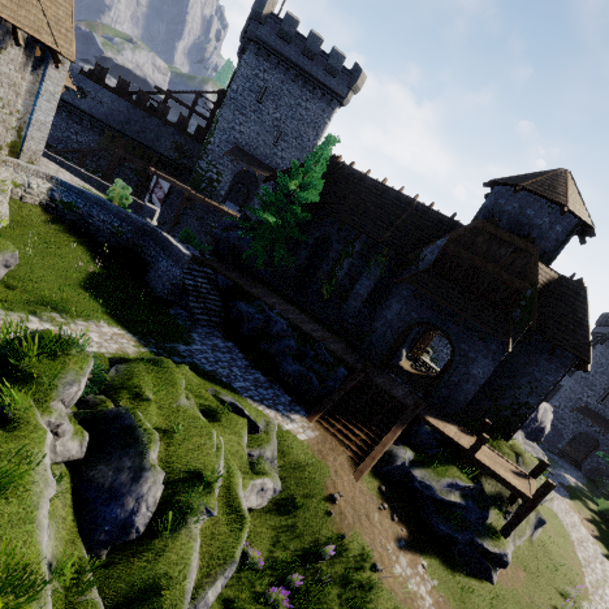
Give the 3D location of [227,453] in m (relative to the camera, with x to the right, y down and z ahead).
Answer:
(-2.39, 4.55, 12.14)

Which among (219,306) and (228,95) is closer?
(219,306)

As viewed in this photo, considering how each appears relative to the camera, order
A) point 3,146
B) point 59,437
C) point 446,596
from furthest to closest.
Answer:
point 3,146
point 446,596
point 59,437

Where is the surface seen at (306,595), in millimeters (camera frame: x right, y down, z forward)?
(42, 8580, 11445)

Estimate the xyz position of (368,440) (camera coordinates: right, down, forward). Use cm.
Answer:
(274, 593, 1769)

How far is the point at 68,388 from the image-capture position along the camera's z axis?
873cm

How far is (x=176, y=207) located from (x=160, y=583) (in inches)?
1515

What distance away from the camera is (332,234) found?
1099 inches

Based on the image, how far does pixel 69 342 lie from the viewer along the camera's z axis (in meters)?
9.87

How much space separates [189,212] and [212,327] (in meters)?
24.7

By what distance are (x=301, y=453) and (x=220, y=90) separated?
127 ft

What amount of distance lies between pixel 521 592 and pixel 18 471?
20765 mm

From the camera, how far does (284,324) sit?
836 inches

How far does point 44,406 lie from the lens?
8.14 m

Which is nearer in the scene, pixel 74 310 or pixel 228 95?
pixel 74 310

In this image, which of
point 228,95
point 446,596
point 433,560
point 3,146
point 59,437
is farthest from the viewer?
point 228,95

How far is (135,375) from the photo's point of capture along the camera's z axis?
1211 centimetres

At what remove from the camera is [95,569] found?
26.0 feet

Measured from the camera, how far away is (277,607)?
10.7m

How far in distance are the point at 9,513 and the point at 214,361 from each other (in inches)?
488

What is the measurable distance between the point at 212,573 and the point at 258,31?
4281cm

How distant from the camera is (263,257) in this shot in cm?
2605

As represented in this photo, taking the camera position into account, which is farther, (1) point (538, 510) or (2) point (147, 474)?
(1) point (538, 510)
